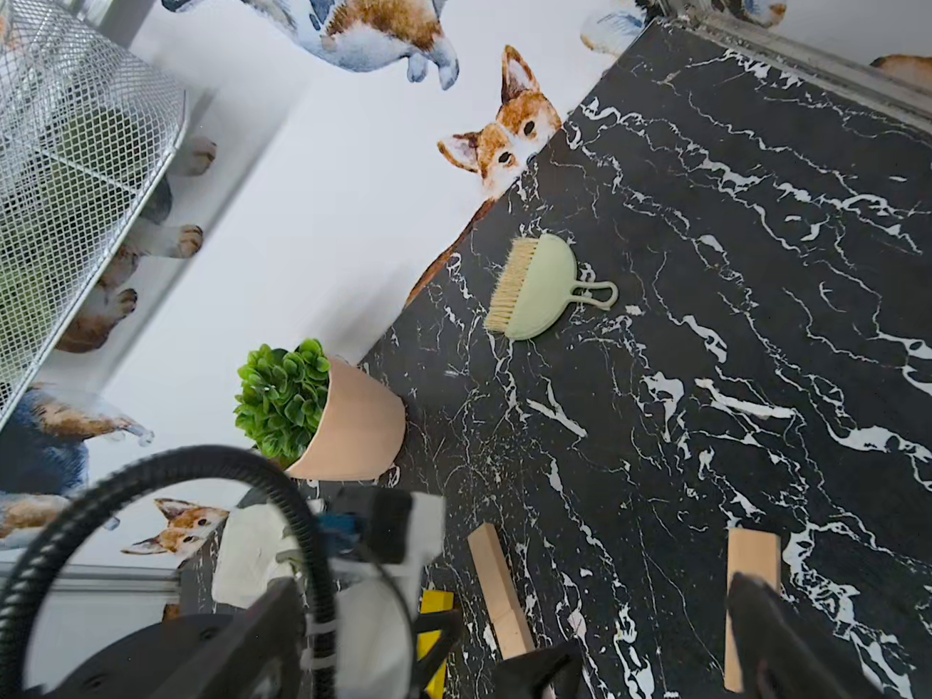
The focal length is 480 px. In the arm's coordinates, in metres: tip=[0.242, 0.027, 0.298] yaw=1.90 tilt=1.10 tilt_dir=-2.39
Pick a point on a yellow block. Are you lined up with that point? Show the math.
Yellow block: at (438, 600)
Where the gripper would land, going straight down: (819, 602)
Offset right in the image ≈ -0.324 m
Offset up in the image ≈ 0.000 m
Image right, in the arm's axes = (cos(yaw), sin(yaw)) = (cos(1.90), sin(1.90)) = (-0.323, 0.946)
Image up, in the arm's axes = (-sin(yaw), cos(yaw)) = (-0.946, -0.323)
Move = offset right · image right + offset up · image up = -0.324 · (-0.323, 0.946) + 0.000 · (-0.946, -0.323) = (0.105, -0.307) m
Goal = tip + move = (0.242, 0.027) + (0.105, -0.307) = (0.347, -0.280) m
Length of the move = √(0.105² + (-0.307)²) = 0.324 m
Lined up (within 0.02 m)? 0.324 ≥ 0.02, so no
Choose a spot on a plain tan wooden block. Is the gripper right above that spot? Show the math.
Plain tan wooden block: at (752, 546)
Where the gripper would land, going straight down: (819, 602)
Offset right in the image ≈ -0.029 m
Offset up in the image ≈ 0.030 m
Image right, in the arm's axes = (cos(yaw), sin(yaw)) = (cos(1.90), sin(1.90)) = (-0.323, 0.946)
Image up, in the arm's axes = (-sin(yaw), cos(yaw)) = (-0.946, -0.323)
Move = offset right · image right + offset up · image up = -0.029 · (-0.323, 0.946) + 0.030 · (-0.946, -0.323) = (-0.019, -0.037) m
Goal = tip + move = (0.242, 0.027) + (-0.019, -0.037) = (0.223, -0.010) m
Length of the move = √((-0.019)² + (-0.037)²) = 0.042 m
Lined up (within 0.02 m)? 0.042 ≥ 0.02, so no
